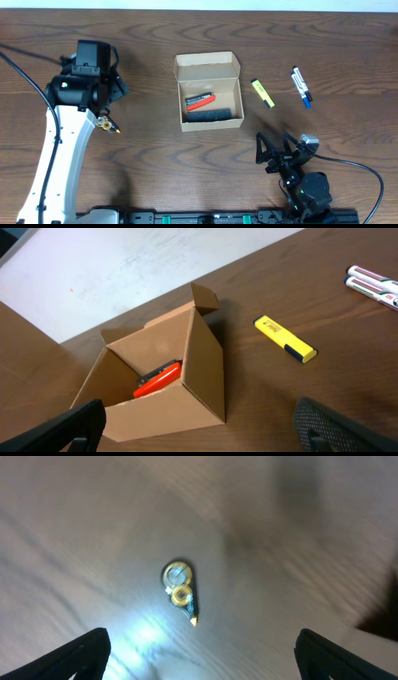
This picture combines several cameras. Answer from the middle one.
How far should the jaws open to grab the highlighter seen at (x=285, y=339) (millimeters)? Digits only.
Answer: 25
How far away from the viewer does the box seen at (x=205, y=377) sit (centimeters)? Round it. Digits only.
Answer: 25
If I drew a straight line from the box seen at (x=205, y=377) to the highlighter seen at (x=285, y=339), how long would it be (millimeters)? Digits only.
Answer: 124
